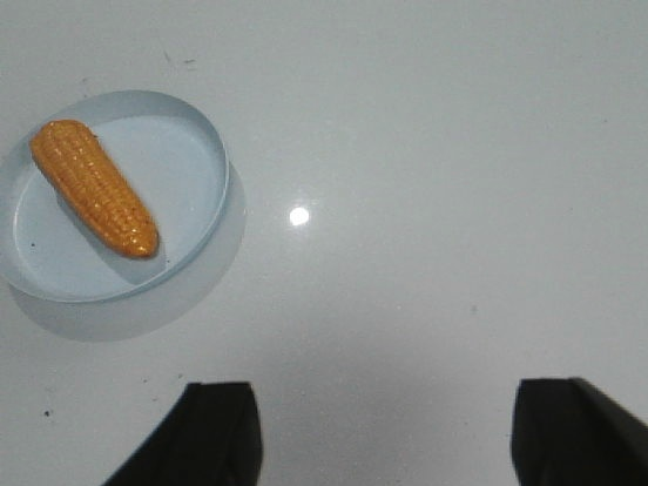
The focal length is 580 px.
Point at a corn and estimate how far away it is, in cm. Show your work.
Location: (68, 155)
Edge pixels: (74, 209), (119, 173)
Span in pixels = √((119 - 74)² + (209 - 173)²) = 58 px
Actual span ≈ 4.1 cm
Depth = focal length · actual span / span in pixels = 580 · 4.1 / 58 = 41.0 cm
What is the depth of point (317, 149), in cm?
45.6
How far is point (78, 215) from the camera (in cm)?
41.0
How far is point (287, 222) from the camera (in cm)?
43.0
